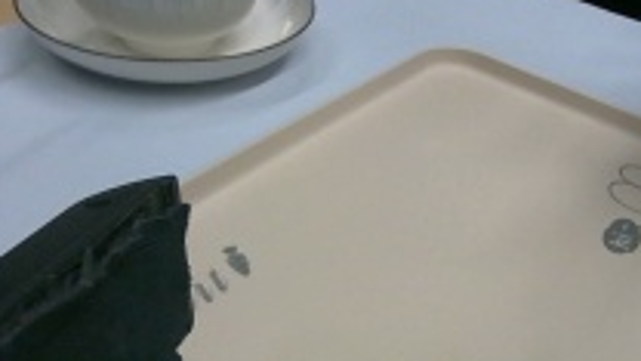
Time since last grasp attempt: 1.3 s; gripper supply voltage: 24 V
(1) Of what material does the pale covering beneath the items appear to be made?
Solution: Fabric
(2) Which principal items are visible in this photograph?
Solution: A beige tray, a cup, a saucer, a pale cloth and a dark object at the lower left
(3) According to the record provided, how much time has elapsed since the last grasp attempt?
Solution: The time elapsed since the last grasp attempt is 1.3 s.
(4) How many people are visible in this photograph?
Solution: None
(5) How far away from the viewer does the tray at x=451, y=322 sit in m? Reply in plain English.
Solution: It's roughly 0.278 m from the lens.
